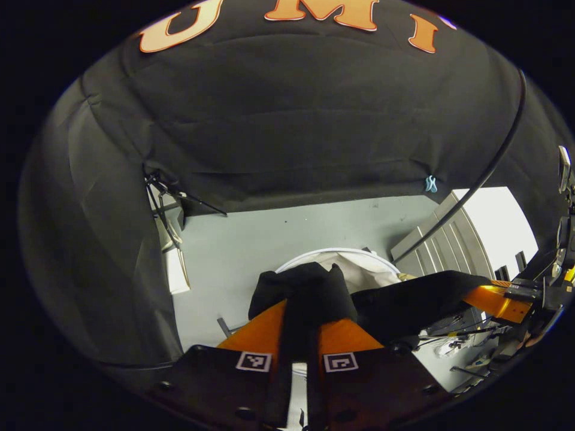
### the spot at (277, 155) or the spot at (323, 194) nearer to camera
The spot at (277, 155) is the nearer one.

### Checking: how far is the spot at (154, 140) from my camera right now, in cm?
The depth is 58.6 cm.

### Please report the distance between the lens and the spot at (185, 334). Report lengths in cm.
It's roughly 65.1 cm from the lens.

